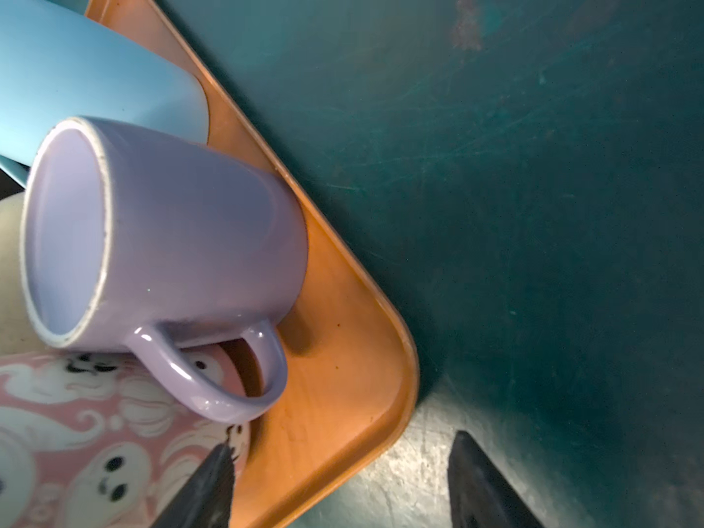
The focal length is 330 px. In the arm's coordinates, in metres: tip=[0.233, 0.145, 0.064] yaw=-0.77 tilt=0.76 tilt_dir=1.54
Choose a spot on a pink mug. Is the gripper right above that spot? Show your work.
Pink mug: pixel (4, 459)
Going straight down, the gripper lands at: (388, 406)
Error right in the picture ≈ -0.069 m
Error up in the picture ≈ 0.003 m
Picture right, in the arm's axes = (cos(yaw), sin(yaw)) = (cos(-0.77), sin(-0.77)) = (0.718, -0.696)
Picture up, in the arm's axes = (-sin(yaw), cos(yaw)) = (0.696, 0.718)
Move = error right × picture right + error up × picture up = -0.069 × (0.718, -0.696) + 0.003 × (0.696, 0.718) = (-0.047, 0.050) m
Target = tip + move = (0.233, 0.145) + (-0.047, 0.050) = (0.186, 0.195) m
Length of the move = √((-0.047)² + 0.050²) = 0.069 m
Lined up (within 0.02 m)? 0.069 ≥ 0.02, so no
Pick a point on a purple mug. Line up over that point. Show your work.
Purple mug: pixel (167, 229)
Going straight down, the gripper lands at: (388, 406)
Error right in the picture ≈ -0.045 m
Error up in the picture ≈ 0.064 m
Picture right, in the arm's axes = (cos(yaw), sin(yaw)) = (cos(-0.77), sin(-0.77)) = (0.718, -0.696)
Picture up, in the arm's axes = (-sin(yaw), cos(yaw)) = (0.696, 0.718)
Move = error right × picture right + error up × picture up = -0.045 × (0.718, -0.696) + 0.064 × (0.696, 0.718) = (0.012, 0.077) m
Target = tip + move = (0.233, 0.145) + (0.012, 0.077) = (0.245, 0.222) m
Length of the move = √(0.012² + 0.077²) = 0.078 m
Lined up before moving (within 0.02 m)? 0.078 ≥ 0.02, so no
